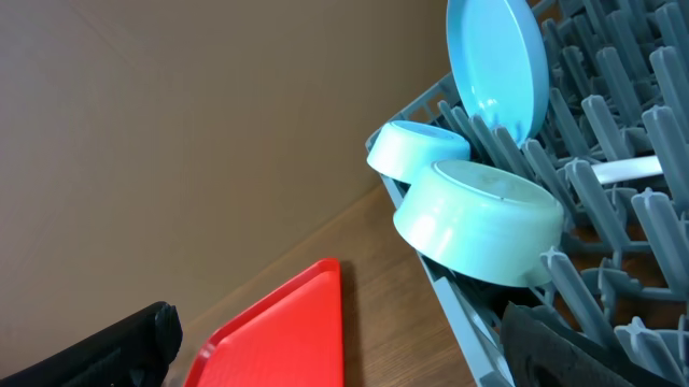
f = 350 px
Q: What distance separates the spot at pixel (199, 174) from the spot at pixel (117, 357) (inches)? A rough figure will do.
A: 23 inches
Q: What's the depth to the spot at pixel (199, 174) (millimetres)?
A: 607 millimetres
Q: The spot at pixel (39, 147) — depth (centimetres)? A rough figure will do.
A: 57 centimetres
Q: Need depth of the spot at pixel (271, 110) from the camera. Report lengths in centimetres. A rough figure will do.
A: 57 centimetres
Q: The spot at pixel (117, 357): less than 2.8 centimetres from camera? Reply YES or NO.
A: NO
